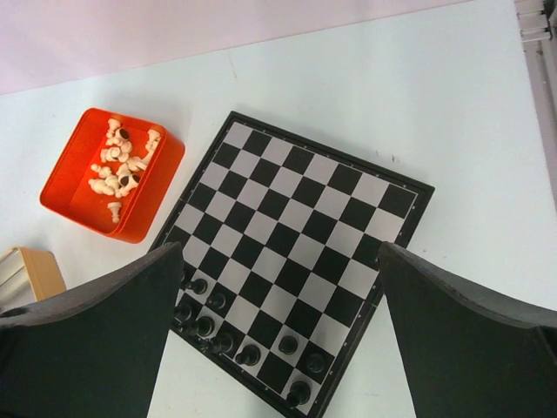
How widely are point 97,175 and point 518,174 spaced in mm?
635

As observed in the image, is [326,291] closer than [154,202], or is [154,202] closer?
[326,291]

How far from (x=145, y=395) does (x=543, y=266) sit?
41.8 cm

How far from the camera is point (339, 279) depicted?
15.99 inches

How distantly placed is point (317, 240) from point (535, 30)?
0.416 meters

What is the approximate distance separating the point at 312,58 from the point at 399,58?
0.133 meters

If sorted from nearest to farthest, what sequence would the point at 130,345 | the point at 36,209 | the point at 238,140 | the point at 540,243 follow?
the point at 130,345 → the point at 540,243 → the point at 238,140 → the point at 36,209

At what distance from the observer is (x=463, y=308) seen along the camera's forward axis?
0.080 metres

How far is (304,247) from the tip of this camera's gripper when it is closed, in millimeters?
283

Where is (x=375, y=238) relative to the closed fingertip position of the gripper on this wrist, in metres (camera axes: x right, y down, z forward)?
(0.113, 0.016, 0.259)

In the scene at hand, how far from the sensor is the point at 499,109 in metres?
0.428

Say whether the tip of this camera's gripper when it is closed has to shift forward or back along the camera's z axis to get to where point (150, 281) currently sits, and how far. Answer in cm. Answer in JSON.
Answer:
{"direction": "back", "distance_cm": 3.6}

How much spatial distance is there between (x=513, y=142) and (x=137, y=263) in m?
0.457

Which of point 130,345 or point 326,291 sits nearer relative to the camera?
point 130,345

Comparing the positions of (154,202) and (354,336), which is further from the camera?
(154,202)

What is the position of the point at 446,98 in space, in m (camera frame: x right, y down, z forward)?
(0.220, -0.150, 0.451)

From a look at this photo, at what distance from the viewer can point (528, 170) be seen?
39.8cm

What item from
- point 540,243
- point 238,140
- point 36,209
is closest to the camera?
point 540,243

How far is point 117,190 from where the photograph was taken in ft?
1.827

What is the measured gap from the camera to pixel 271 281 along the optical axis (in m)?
0.429

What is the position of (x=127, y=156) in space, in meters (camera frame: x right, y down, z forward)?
(-0.248, -0.088, 0.543)

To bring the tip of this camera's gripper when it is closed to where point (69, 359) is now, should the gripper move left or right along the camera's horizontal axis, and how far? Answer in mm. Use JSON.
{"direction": "left", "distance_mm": 44}

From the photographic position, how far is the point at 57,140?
0.655m

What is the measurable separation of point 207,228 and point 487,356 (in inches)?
17.05

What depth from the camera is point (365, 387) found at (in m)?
0.383

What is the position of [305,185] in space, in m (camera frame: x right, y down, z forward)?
(0.031, -0.033, 0.453)

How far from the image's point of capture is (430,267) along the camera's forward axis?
0.362ft
